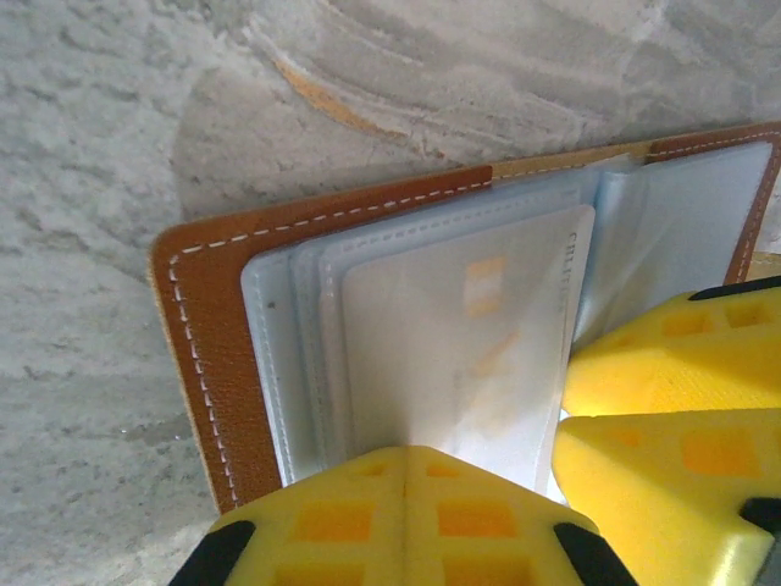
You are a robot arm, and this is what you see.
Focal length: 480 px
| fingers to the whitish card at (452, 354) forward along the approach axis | 0.8 centimetres |
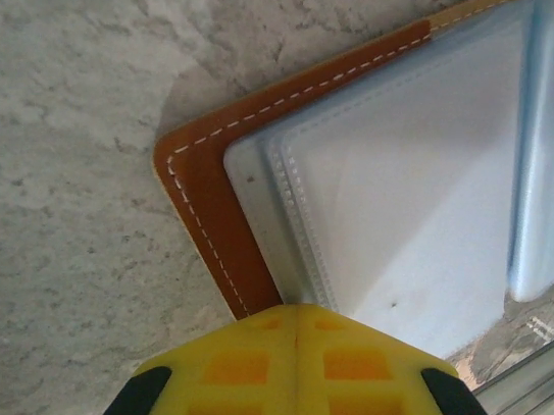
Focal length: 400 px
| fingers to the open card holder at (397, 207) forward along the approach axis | 0.7 centimetres |
